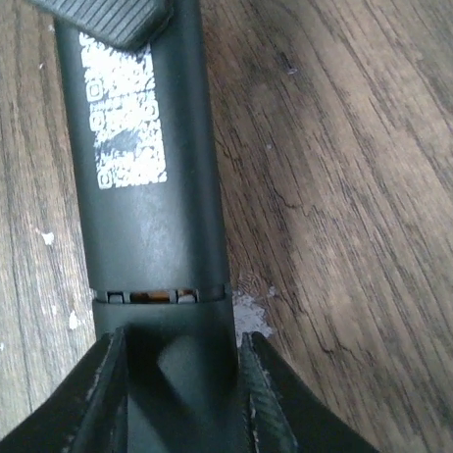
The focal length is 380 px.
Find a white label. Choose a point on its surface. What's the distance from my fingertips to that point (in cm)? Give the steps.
Where the fingertips would meet: at (199, 355), depth ≈ 9.5 cm
White label: at (124, 122), depth ≈ 9.2 cm
Ahead = object depth − fingertip depth = 9.2 − 9.5 = -0.3 cm
Right of the fingertips ≈ -1.8 cm
Down from the fingertips ≈ -5.7 cm
Straight-line distance = √(ahead² + right² + down²) = √((-0.3)² + (-1.8)² + (-5.7)²) = 6.0 cm
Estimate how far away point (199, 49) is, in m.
0.10
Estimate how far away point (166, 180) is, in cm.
9.0
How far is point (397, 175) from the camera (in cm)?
11.7
